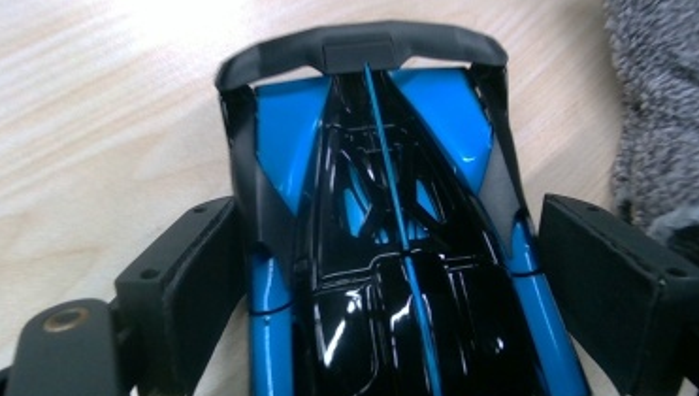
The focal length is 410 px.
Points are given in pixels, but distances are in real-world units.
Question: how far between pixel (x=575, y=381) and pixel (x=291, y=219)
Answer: 57 mm.

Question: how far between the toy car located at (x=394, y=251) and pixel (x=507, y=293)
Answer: 21 mm.

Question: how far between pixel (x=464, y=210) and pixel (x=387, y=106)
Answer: 27 mm.

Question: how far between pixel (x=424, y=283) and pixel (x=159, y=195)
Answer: 81 mm.

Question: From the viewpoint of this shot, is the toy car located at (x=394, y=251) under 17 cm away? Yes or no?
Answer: Yes.

